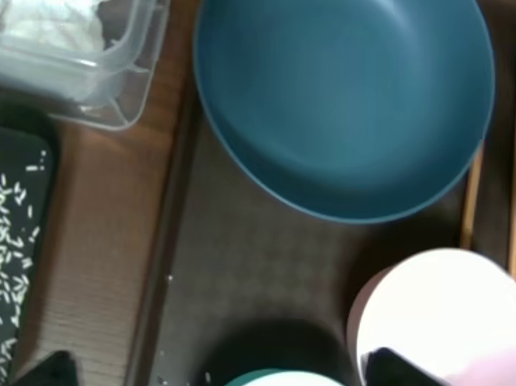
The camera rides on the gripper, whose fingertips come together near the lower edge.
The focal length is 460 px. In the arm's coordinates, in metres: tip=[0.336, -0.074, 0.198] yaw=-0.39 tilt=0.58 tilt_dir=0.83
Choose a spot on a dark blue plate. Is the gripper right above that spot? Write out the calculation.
Dark blue plate: at (343, 53)
Spot straight below the gripper: (147, 288)
Offset right in the image ≈ 0.136 m
Offset up in the image ≈ 0.171 m
Image right, in the arm's axes = (cos(yaw), sin(yaw)) = (cos(-0.39), sin(-0.39)) = (0.925, -0.380)
Image up, in the arm's axes = (-sin(yaw), cos(yaw)) = (0.380, 0.925)
Move = offset right × image right + offset up × image up = 0.136 × (0.925, -0.380) + 0.171 × (0.380, 0.925) = (0.191, 0.106) m
Goal = tip + move = (0.336, -0.074) + (0.191, 0.106) = (0.527, 0.032) m
Length of the move = √(0.191² + 0.106²) = 0.218 m
Lined up (within 0.02 m)? 0.218 ≥ 0.02, so no
